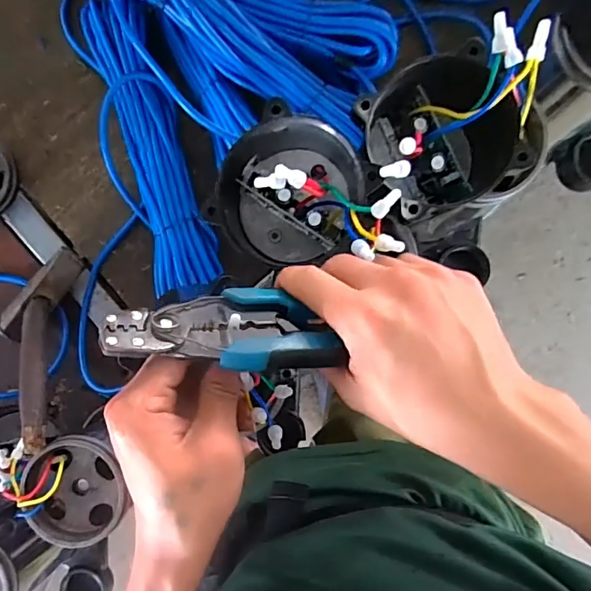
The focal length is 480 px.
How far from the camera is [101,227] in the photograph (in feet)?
1.845

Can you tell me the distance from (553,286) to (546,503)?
1.430 meters

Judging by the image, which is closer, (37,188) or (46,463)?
(46,463)

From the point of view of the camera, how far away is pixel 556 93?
18.05 inches

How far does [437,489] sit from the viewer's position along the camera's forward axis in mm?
391

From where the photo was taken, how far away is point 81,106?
561 millimetres

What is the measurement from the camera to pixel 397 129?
394mm

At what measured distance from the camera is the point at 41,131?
556mm

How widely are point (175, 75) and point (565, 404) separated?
505 mm

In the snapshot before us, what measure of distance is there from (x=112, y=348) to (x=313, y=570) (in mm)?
201

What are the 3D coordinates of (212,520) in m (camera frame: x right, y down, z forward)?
(-0.044, 0.116, 0.230)

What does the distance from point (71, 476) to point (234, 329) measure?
24.1 centimetres

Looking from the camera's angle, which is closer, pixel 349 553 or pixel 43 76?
pixel 349 553

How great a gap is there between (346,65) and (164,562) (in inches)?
19.91

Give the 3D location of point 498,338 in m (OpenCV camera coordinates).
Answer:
(0.099, 0.025, 0.260)

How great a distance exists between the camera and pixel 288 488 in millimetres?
361

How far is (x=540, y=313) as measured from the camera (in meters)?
1.504

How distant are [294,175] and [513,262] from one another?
1.318 m

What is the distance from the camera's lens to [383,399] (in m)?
0.243

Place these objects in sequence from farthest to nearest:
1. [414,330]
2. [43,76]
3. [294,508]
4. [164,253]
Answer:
[43,76]
[164,253]
[294,508]
[414,330]

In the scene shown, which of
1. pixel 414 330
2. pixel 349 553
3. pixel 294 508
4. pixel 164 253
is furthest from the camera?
pixel 164 253

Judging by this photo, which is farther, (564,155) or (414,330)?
(564,155)

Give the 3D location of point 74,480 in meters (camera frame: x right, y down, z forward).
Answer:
(-0.194, 0.162, 0.377)
